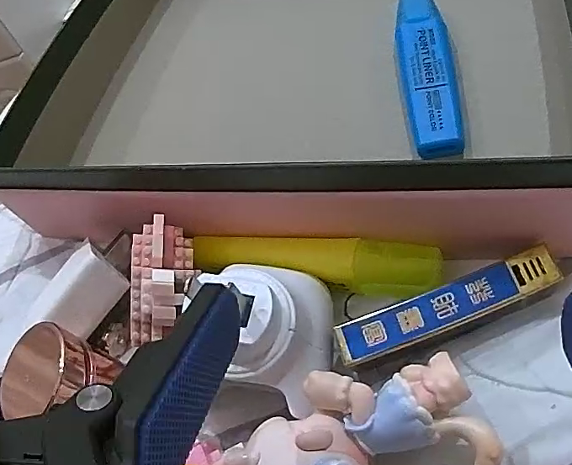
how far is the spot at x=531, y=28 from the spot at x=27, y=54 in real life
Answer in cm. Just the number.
107.4
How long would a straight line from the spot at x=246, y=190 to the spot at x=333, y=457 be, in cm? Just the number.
9.3
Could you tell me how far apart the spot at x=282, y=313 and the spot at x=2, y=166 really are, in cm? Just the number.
18.5
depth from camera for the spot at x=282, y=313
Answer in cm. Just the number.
16.5
